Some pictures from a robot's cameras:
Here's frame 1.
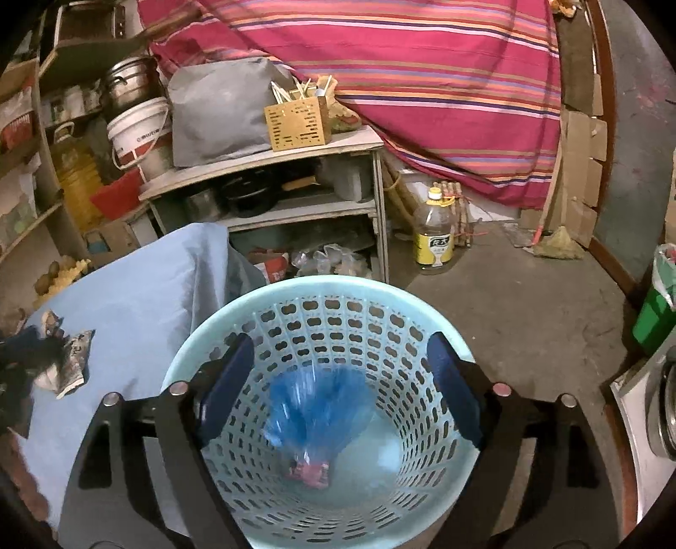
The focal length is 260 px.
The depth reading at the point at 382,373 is 30.6 cm.
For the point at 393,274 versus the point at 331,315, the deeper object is the point at 393,274.
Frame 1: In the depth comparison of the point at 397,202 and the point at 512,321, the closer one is the point at 512,321.
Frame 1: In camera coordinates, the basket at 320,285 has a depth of 26.7 cm.
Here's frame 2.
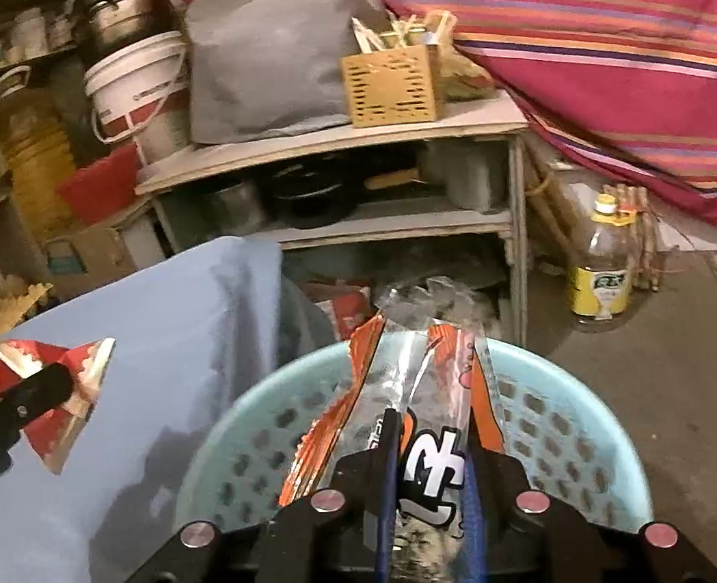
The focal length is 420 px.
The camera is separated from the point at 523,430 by 27.0 cm.
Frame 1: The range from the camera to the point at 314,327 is 29.6 cm.
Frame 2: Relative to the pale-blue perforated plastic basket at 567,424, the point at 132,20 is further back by 56.4 cm.
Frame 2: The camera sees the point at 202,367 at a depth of 34.6 cm.
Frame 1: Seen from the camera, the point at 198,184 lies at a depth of 81.4 cm.
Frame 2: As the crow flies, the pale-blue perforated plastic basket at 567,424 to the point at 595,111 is 92.6 cm.
